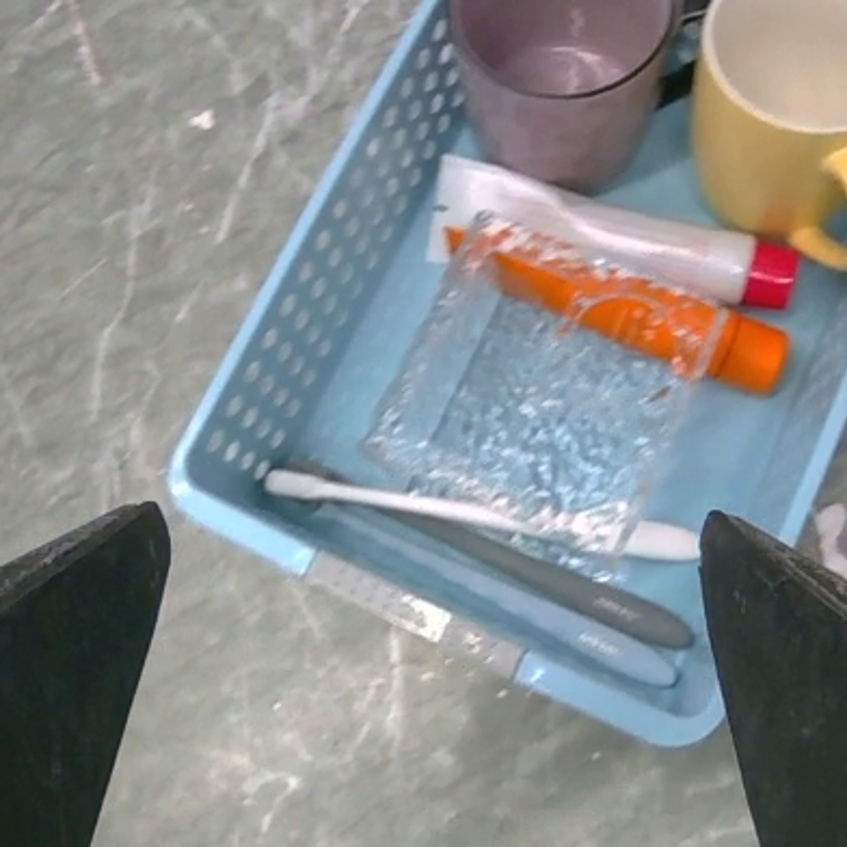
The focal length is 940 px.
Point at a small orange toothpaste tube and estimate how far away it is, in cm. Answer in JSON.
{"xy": [644, 316], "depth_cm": 38.3}
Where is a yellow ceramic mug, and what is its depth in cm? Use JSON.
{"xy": [817, 35], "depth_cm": 35.0}
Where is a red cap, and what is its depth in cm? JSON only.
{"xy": [772, 273], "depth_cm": 38.5}
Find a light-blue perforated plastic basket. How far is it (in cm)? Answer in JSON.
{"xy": [346, 294], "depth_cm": 40.9}
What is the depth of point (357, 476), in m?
0.41
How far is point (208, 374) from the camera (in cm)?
43.6
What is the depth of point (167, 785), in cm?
39.0
